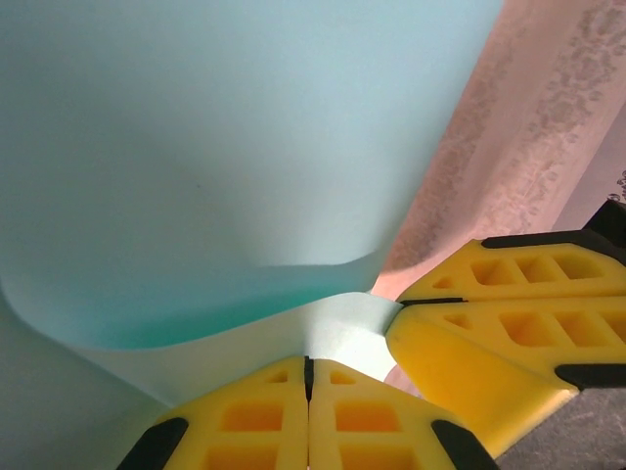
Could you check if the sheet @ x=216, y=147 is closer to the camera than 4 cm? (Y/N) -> N
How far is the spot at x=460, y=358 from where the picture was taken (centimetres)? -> Depth: 9.0 cm.
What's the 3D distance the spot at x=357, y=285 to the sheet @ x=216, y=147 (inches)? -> 2.6 in or so.
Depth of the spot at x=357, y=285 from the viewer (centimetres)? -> 10.7 cm or so.
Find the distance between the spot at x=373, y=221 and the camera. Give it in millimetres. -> 97 mm, roughly.
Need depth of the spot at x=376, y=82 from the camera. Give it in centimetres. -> The spot at x=376, y=82 sits about 7.3 cm away.
